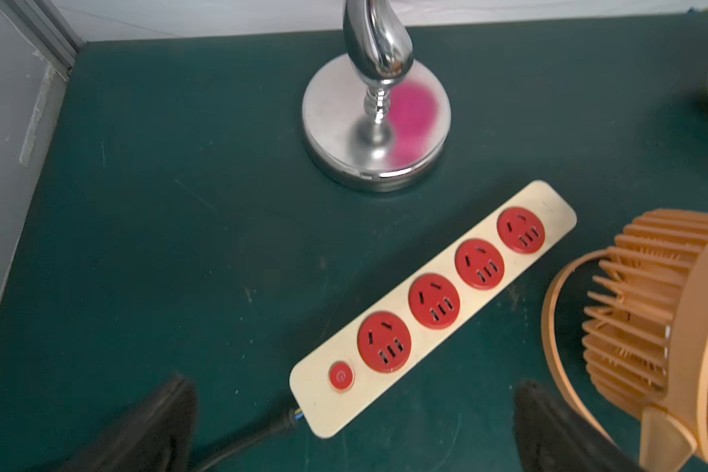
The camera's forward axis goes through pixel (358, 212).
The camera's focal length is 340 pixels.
1. What is the position of the power strip expressed in the camera frame? Axes: x right, y down, z forward. Answer in cm.
0.2, 9.5, 22.0
